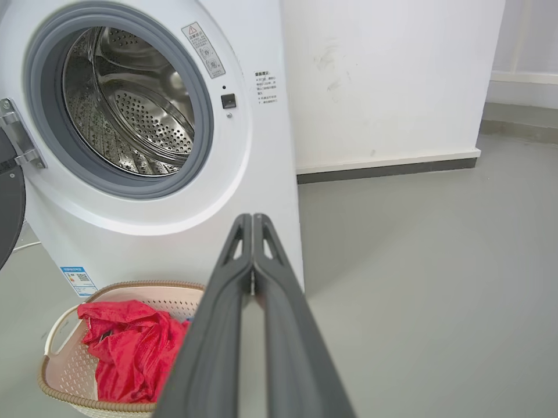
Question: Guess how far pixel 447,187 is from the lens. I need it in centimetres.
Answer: 105.0 cm

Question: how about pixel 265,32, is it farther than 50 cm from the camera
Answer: No

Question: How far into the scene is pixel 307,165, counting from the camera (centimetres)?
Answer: 114.2 cm

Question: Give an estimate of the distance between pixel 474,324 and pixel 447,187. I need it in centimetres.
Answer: 56.1 cm

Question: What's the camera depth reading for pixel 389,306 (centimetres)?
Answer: 67.2 cm

